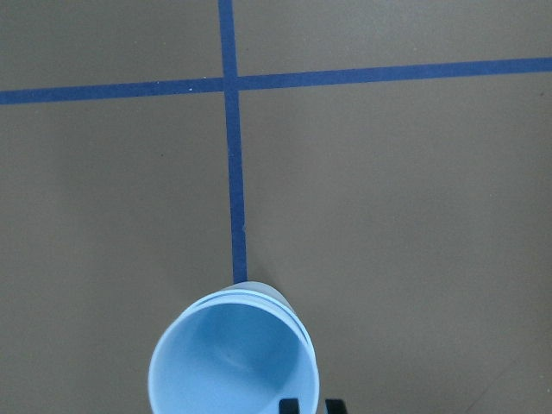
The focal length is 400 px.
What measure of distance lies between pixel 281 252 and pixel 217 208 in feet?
0.181

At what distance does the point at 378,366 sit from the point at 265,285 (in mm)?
98

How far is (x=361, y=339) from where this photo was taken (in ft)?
0.918

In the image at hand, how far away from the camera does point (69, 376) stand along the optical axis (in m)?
0.287

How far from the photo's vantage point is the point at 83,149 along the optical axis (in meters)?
0.286

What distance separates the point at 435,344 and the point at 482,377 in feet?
0.131

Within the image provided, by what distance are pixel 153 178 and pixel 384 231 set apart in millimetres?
168

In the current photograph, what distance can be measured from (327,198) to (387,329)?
0.330ft

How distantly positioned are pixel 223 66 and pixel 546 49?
22.6cm

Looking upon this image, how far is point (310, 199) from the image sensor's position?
28.1 centimetres

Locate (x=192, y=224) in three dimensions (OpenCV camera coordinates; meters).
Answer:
(-0.059, 0.014, 0.284)

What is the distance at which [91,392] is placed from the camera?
11.29 inches

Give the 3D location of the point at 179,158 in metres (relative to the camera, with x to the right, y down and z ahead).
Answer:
(-0.069, -0.034, 0.284)

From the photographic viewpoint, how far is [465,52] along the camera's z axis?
277 millimetres

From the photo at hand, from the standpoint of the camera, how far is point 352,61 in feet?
0.918

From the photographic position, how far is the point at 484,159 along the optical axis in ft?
0.908

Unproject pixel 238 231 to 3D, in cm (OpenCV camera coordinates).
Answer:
(-2.7, 1.8, 28.3)

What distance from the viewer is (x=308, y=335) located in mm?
264
